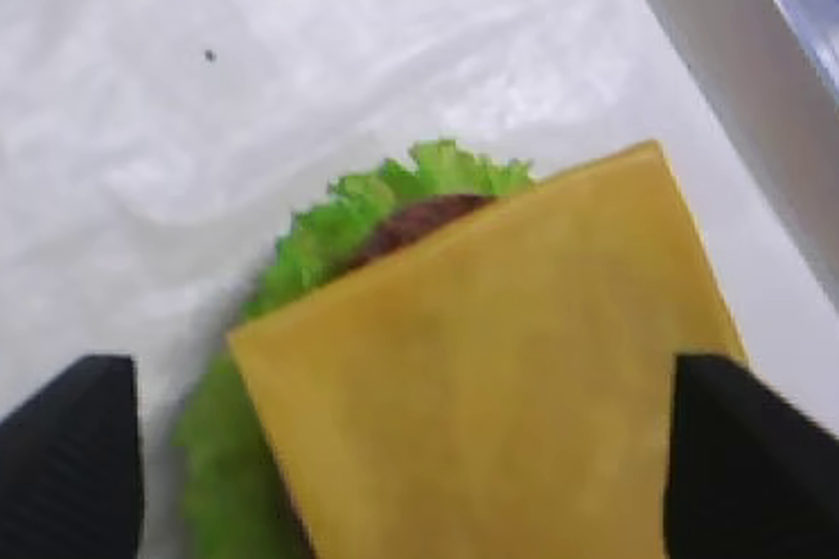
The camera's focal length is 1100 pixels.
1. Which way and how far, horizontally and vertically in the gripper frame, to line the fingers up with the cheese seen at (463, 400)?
Right 1.0 centimeters, down 3.4 centimeters.
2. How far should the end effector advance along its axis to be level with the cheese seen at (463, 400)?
Roughly 5.9 centimeters.
